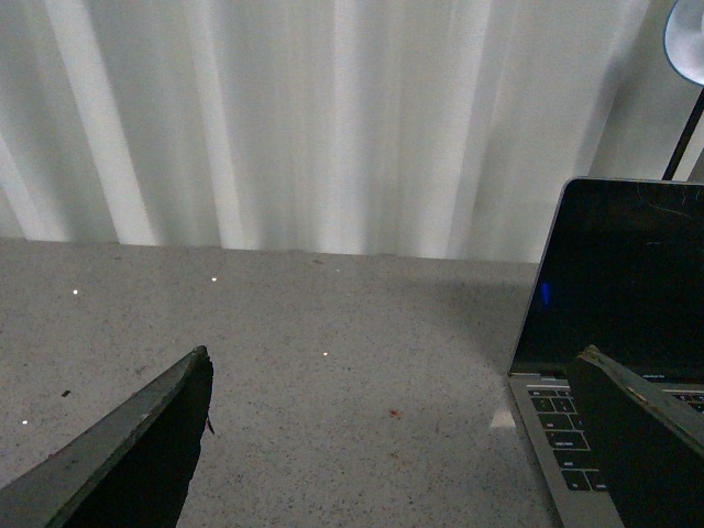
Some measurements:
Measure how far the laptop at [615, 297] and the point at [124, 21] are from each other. 57.9 cm
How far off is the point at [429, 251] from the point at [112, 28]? 47.6 cm
